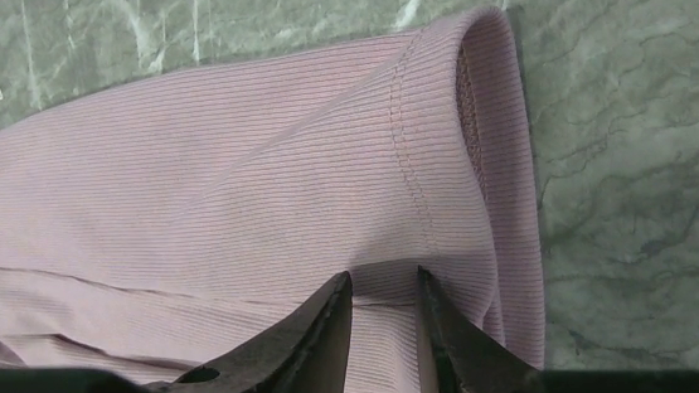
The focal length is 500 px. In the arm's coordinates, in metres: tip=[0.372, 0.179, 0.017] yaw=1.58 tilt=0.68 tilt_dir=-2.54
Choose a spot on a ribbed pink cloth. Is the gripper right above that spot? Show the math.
Ribbed pink cloth: pixel (170, 209)
Spot straight below the gripper: (390, 279)
Error right in the image ≈ -0.087 m
Error up in the image ≈ 0.014 m
Image right, in the arm's axes = (cos(yaw), sin(yaw)) = (cos(1.58), sin(1.58)) = (-0.009, 1.000)
Image up, in the arm's axes = (-sin(yaw), cos(yaw)) = (-1.000, -0.009)
Move = error right * image right + error up * image up = -0.087 * (-0.009, 1.000) + 0.014 * (-1.000, -0.009) = (-0.013, -0.087) m
Goal = tip + move = (0.372, 0.179) + (-0.013, -0.087) = (0.359, 0.092) m
Length of the move = sqrt((-0.013)^2 + (-0.087)^2) = 0.088 m
Lined up (within 0.02 m)? 0.088 >= 0.02, so no
